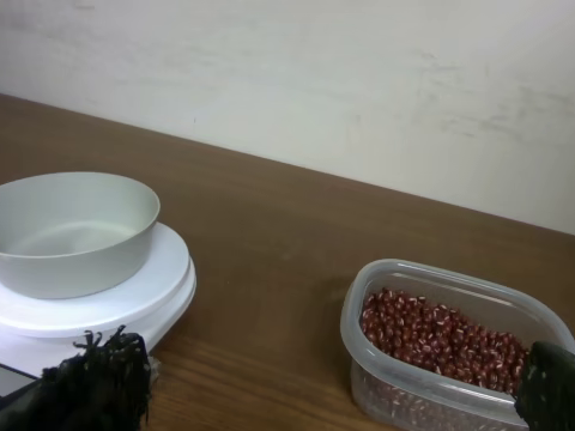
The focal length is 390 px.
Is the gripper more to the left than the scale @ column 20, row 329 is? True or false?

false

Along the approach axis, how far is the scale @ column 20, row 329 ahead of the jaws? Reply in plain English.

Looking down the gripper's axis, the fingertips are behind the scale @ column 20, row 329 by 0.119 meters.

